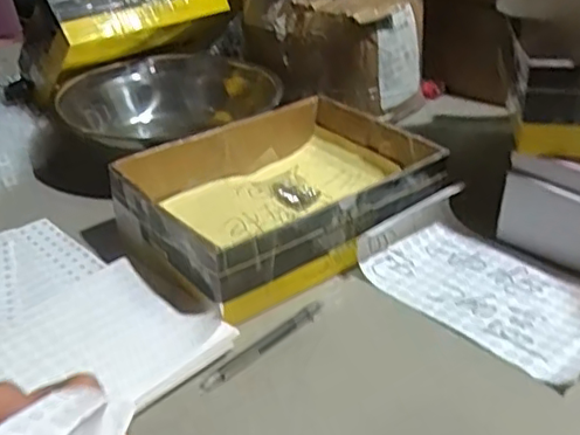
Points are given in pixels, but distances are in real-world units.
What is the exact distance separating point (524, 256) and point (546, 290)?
0.147 feet

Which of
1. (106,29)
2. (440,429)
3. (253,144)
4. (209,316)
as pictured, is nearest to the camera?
(440,429)

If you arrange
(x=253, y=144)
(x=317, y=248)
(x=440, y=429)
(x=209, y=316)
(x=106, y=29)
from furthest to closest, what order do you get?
1. (x=106, y=29)
2. (x=253, y=144)
3. (x=317, y=248)
4. (x=209, y=316)
5. (x=440, y=429)

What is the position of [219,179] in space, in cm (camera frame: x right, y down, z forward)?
(-6.8, -3.7, 65.0)

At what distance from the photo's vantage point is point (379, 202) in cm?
56.3

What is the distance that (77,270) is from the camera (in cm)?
55.4

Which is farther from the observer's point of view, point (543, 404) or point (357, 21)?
point (357, 21)

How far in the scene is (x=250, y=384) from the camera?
0.466 meters

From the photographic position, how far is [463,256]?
59.2 centimetres

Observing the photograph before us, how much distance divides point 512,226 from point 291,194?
0.645 feet

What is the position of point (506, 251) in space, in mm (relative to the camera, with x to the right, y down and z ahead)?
(187, 30, 601)

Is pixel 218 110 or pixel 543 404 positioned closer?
pixel 543 404

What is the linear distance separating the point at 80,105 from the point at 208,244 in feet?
1.406

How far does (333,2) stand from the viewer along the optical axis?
74.9 centimetres

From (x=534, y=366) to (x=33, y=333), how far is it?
0.353 m

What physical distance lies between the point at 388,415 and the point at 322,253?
0.141 m

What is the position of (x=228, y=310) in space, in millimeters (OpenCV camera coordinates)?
(-45, 68, 494)

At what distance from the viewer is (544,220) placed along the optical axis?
22.68 inches

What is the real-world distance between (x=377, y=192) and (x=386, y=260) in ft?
0.199

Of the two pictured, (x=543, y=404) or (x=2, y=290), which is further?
(x=2, y=290)

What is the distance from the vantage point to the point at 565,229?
56.9 centimetres

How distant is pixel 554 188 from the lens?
559 mm

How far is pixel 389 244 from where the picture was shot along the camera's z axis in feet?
1.916
